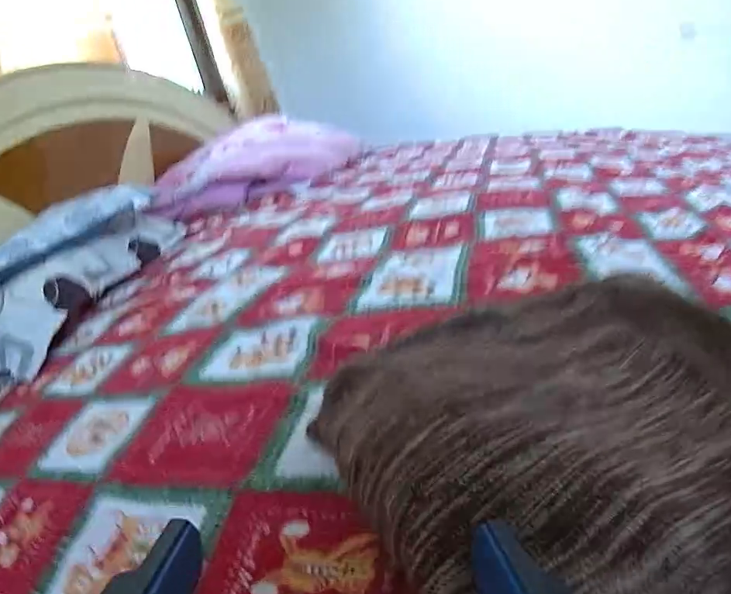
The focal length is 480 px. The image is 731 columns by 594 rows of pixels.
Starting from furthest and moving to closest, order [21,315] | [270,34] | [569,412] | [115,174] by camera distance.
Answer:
[270,34]
[115,174]
[21,315]
[569,412]

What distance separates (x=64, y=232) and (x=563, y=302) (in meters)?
0.69

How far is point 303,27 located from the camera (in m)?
2.10

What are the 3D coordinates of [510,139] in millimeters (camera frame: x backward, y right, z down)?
(-1208, 391, -442)

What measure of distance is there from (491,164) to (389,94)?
4.875 ft

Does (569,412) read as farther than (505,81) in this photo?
No

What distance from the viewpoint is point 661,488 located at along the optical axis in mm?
110

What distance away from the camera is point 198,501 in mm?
193

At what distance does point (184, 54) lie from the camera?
160.4 centimetres

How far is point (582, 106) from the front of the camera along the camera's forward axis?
6.446 feet

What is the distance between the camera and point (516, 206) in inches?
21.92

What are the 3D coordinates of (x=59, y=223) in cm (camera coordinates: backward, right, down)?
(-63.0, -47.0, -14.1)

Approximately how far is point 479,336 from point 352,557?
10.7cm

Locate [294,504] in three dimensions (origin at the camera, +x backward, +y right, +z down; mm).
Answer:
(-181, -29, 85)

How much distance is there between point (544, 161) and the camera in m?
0.82

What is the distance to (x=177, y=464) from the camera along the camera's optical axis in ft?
0.73

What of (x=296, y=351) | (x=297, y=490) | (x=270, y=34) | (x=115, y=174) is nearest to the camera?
(x=297, y=490)

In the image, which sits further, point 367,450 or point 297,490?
point 297,490

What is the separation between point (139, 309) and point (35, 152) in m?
0.70

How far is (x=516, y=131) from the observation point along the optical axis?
6.867 feet

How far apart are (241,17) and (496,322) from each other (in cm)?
191.6

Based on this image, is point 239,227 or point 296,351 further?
point 239,227

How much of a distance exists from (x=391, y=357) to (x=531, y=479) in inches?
3.36
